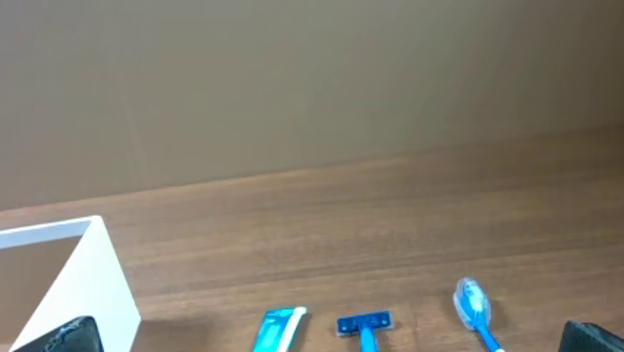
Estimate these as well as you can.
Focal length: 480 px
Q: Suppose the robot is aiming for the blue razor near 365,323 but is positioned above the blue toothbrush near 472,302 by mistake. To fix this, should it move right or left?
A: left
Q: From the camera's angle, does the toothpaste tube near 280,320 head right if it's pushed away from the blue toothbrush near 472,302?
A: no
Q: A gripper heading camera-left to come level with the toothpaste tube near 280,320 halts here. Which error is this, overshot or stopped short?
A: stopped short
